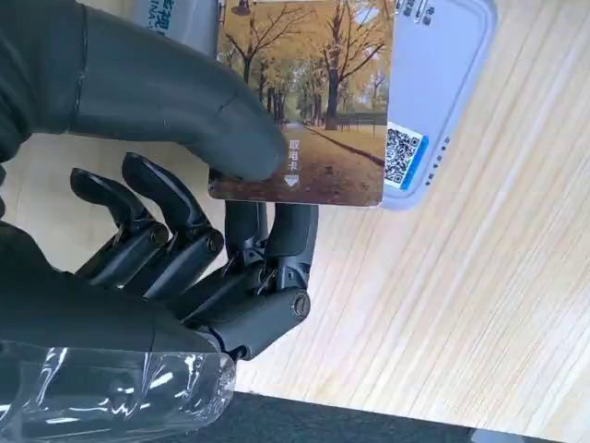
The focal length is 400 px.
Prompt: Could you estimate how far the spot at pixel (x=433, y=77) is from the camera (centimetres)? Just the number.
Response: 15.3

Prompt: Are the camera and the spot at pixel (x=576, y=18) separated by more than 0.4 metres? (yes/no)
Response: no

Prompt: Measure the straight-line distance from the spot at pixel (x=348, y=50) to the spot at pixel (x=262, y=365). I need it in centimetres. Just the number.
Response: 16.2

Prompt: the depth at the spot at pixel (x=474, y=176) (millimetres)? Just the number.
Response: 201

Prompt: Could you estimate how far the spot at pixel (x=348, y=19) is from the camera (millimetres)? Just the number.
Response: 120

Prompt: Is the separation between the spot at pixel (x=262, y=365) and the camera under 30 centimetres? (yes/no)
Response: yes

